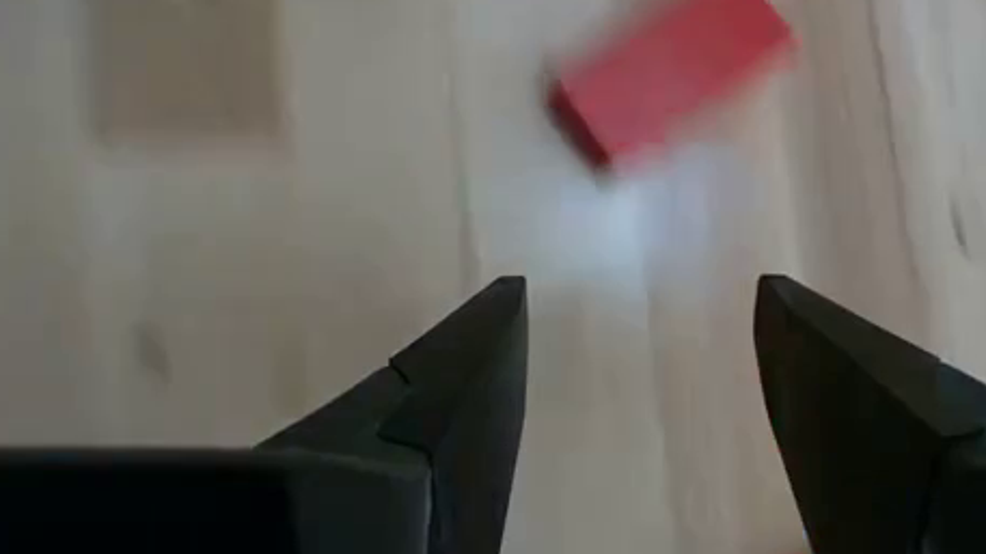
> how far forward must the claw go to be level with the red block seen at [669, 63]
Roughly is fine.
Around 8 cm forward.
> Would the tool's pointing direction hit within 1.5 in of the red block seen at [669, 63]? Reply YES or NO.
YES
